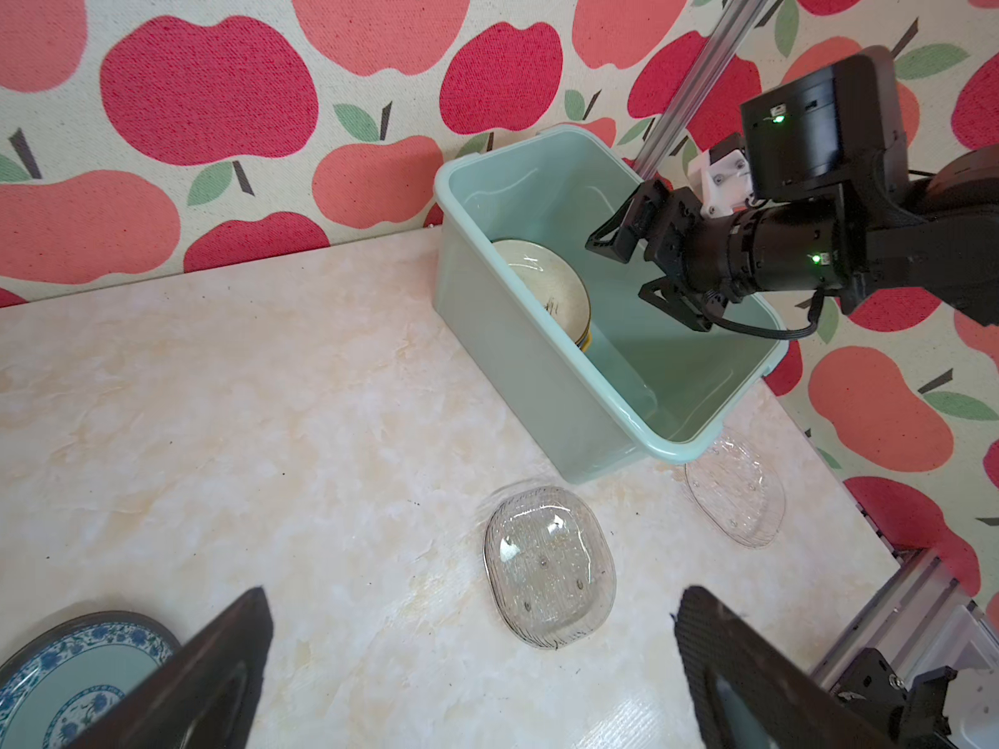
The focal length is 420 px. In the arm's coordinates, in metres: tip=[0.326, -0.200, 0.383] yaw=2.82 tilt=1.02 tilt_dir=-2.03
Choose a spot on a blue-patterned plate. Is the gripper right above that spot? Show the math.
Blue-patterned plate: pixel (87, 661)
Where the gripper would land: (388, 630)
Offset right in the image: about -0.241 m
Offset up in the image: about -0.019 m
Image right, in the arm's axes = (cos(yaw), sin(yaw)) = (cos(2.82), sin(2.82)) = (-0.949, 0.316)
Image up, in the arm's axes = (-sin(yaw), cos(yaw)) = (-0.316, -0.949)
Move = offset right * image right + offset up * image up = -0.241 * (-0.949, 0.316) + (-0.019) * (-0.316, -0.949) = (0.235, -0.058) m
Goal = tip + move = (0.326, -0.200) + (0.235, -0.058) = (0.561, -0.258) m
Distance to move = sqrt(0.235^2 + (-0.058)^2) = 0.242 m
Lined up (within 0.02 m)? 0.242 >= 0.02, so no
